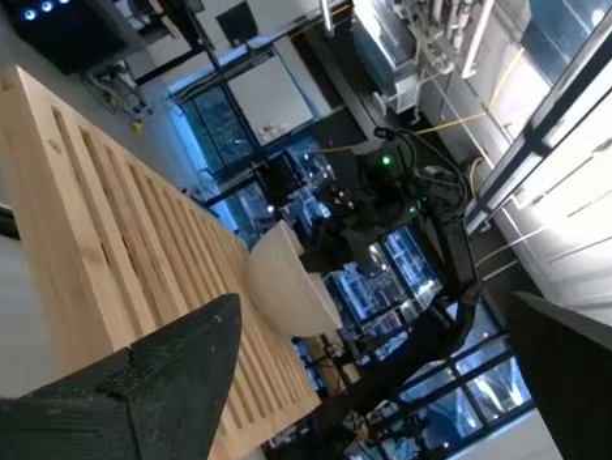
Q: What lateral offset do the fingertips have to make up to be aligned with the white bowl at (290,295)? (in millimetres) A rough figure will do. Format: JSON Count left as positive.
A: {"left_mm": 66}
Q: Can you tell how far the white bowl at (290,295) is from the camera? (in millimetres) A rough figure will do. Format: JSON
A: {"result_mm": 496}
